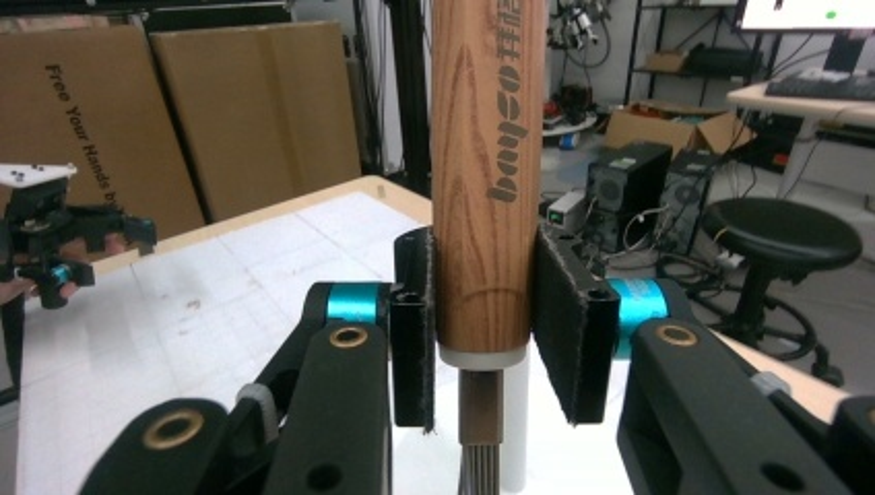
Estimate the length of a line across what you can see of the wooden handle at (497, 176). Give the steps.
Actual span ≈ 2.1 cm
Opposite edges: (435, 175), (538, 177)
Apparent span = √((538 − 435)² + (177 − 175)²) = 103 px
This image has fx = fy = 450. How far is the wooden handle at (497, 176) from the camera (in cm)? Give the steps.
Depth = focal length × actual span / apparent span = 450 × 2.1 / 103 = 9.2 cm
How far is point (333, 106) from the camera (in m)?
2.11
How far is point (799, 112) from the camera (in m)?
1.21
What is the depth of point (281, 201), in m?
2.10
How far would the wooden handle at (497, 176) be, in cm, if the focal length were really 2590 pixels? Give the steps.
Depth = focal length × actual span / apparent span = 2590 × 2.1 / 103 = 52.8 cm
